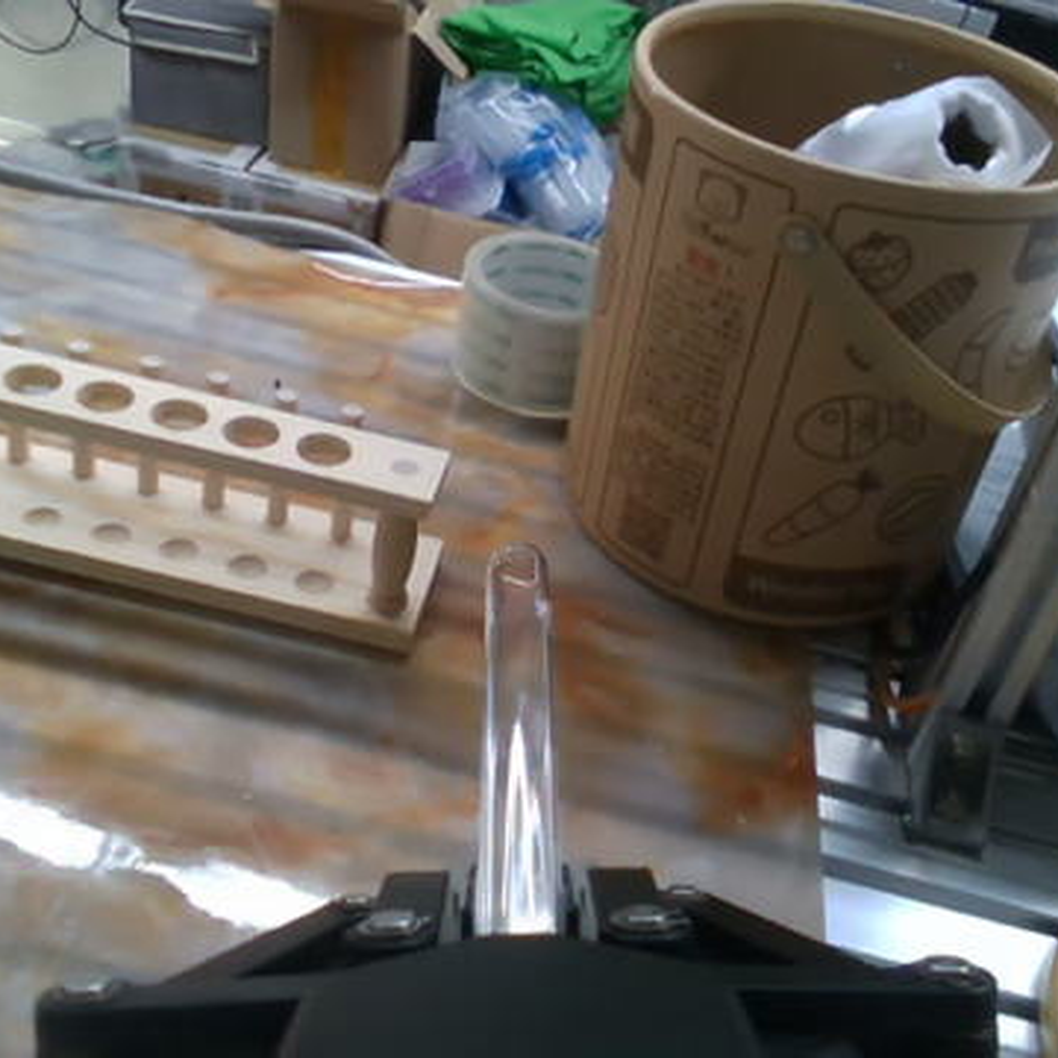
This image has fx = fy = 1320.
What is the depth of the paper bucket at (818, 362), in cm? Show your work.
True span ≈ 19.4 cm
Edge pixels: (600, 276), (1048, 358)
Span in the image = √((1048 - 600)² + (358 - 276)²) = 455 px
Depth = focal length · true span / span in the image = 1320 · 19.4 / 455 = 56.3 cm
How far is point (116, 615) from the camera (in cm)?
54.2
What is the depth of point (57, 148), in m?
2.034
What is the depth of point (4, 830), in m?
0.455
